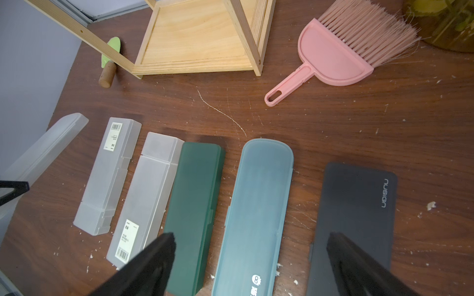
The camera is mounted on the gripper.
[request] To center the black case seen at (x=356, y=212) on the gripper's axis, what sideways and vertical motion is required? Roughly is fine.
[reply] 12 centimeters to the right, 5 centimeters down
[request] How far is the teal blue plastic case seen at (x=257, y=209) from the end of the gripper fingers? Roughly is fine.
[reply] Approx. 13 centimeters
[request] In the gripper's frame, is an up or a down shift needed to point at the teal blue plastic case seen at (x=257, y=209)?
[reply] Down
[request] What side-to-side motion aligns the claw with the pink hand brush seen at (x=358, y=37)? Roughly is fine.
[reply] 16 centimeters to the right
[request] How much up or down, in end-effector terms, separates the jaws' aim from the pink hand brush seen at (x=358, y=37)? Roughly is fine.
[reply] 11 centimeters up
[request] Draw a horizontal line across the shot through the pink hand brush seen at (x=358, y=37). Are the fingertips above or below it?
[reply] Below
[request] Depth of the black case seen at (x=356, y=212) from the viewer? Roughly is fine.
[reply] Approx. 18 centimeters
